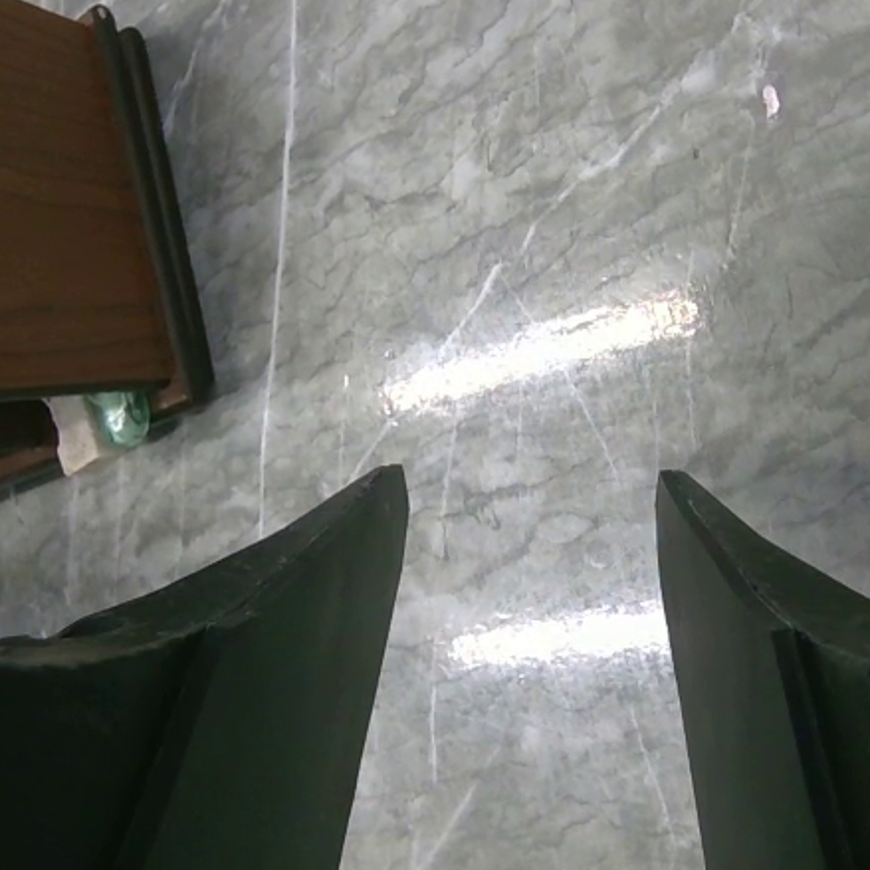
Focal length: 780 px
[request] Estimate the left/right move needed to align the gripper with the dark brown wooden organiser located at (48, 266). In cm, please. Just the number. Use signs: + is right.
[reply] -14.6
[request] Please estimate how far the dark brown wooden organiser lies ahead of the gripper tips along its pointing axis. In cm, please. Just the number.
[reply] 9.3
